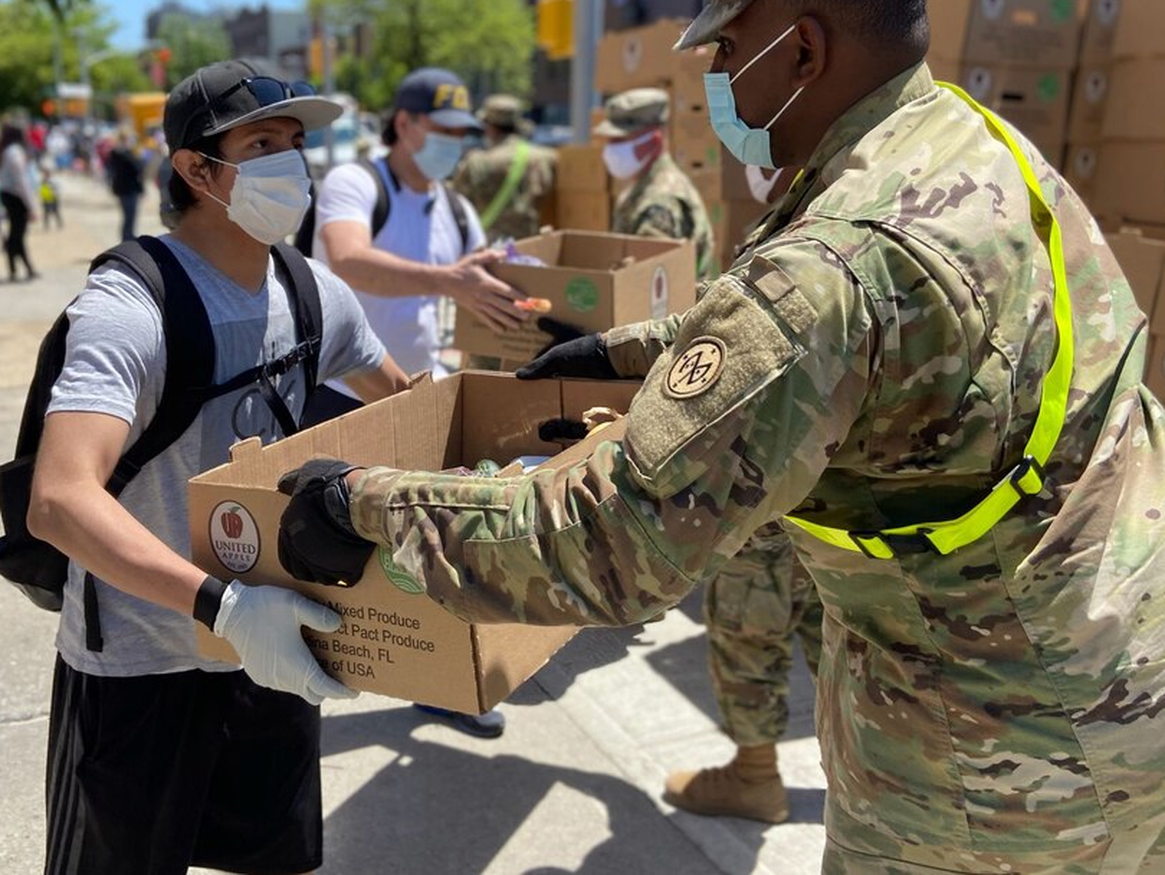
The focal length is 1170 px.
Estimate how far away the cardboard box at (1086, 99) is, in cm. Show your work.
Opposite edges: (1093, 65), (1082, 142)
True size ≈ 35.2 cm
Size in the image = √((1093 - 1082)² + (142 - 65)²) = 78 px
Depth = focal length × true size / size in the image = 1170 × 35.2 / 78 = 528.0 cm
